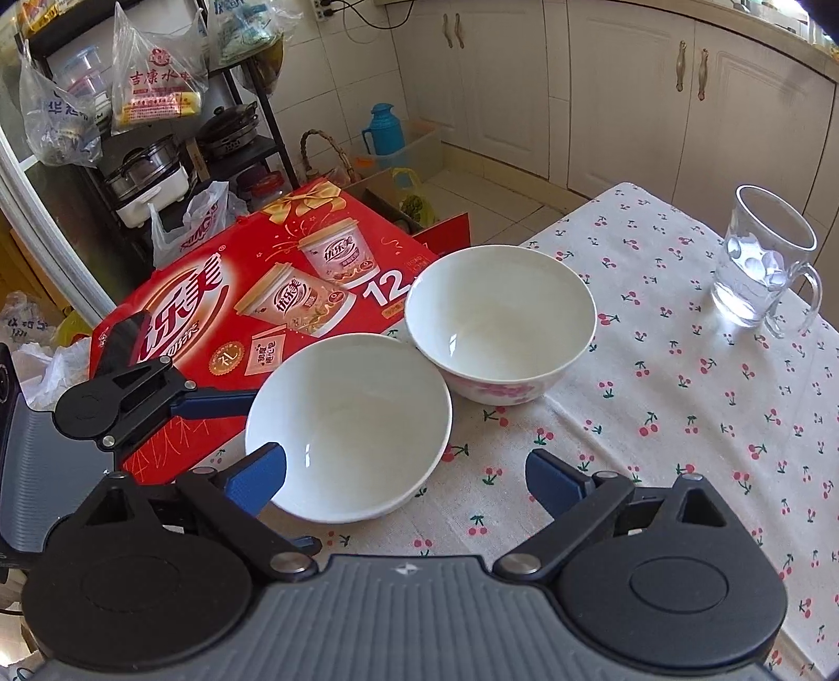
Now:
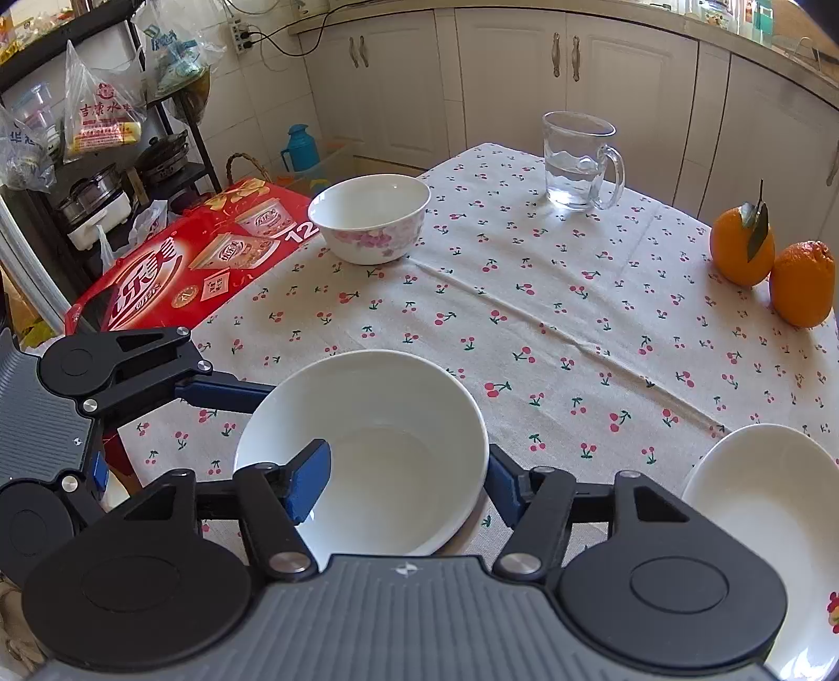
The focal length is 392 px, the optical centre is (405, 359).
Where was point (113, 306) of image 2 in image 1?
[142, 341]
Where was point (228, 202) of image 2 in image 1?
[292, 214]
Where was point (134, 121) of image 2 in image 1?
[193, 91]
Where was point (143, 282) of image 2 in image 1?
[179, 314]
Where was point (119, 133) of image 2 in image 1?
[176, 104]
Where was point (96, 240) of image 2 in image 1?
[147, 218]
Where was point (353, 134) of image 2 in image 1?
[442, 119]
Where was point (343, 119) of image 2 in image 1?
[432, 102]
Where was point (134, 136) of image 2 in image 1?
[193, 108]
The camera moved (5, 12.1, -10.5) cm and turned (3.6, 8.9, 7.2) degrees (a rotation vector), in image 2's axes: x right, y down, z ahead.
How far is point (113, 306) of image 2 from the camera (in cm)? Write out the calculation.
Match in image 1: (142, 341)
Lens distortion: too large to triangulate
Depth ≈ 43.9 cm
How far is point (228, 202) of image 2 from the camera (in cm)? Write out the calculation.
Match in image 1: (292, 214)
Lens distortion: too large to triangulate
Depth ≈ 55.8 cm
